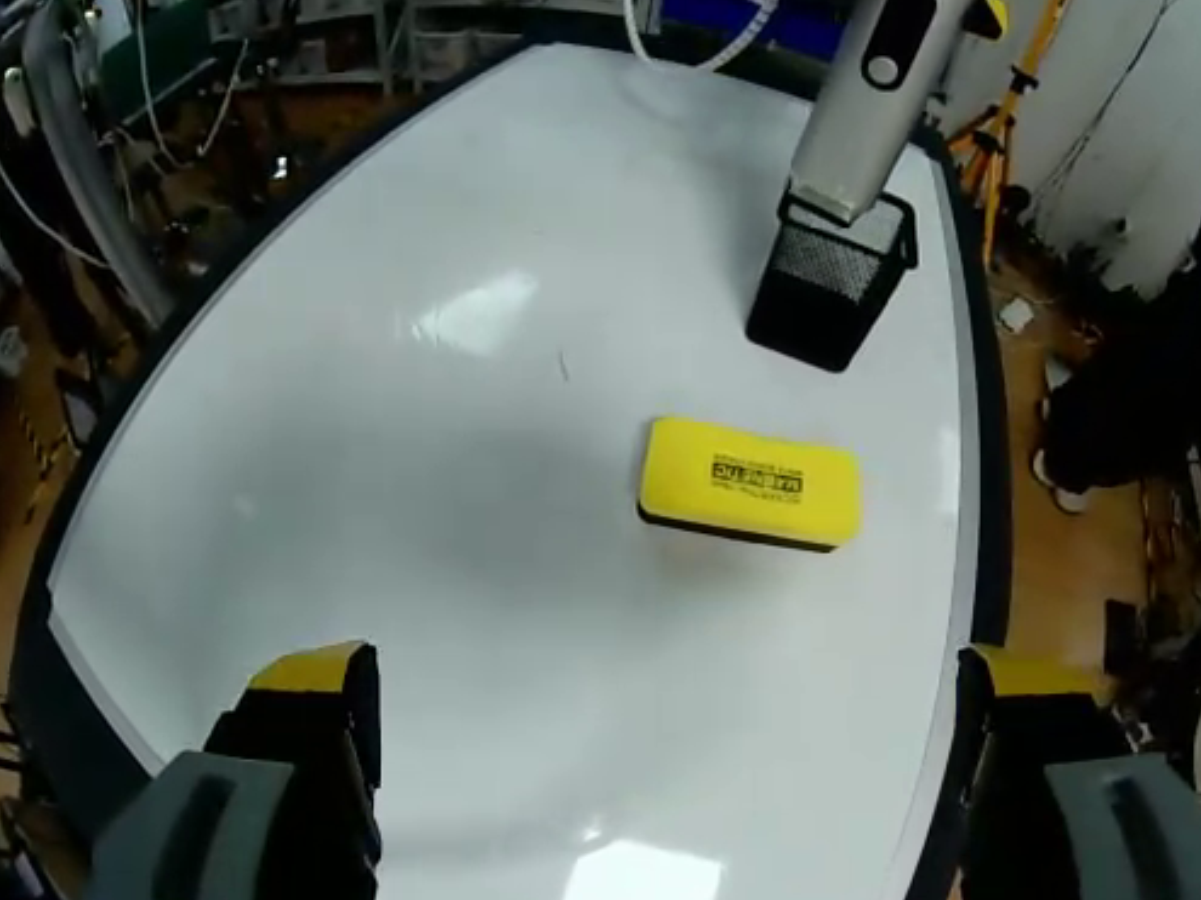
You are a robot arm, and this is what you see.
Q1. What width must the gripper clear to close on the yellow eraser at (716, 481)?
A1. 51 mm

Q2. How far away does the yellow eraser at (716, 481) sit from the point where this was shot?
A2. 240 mm

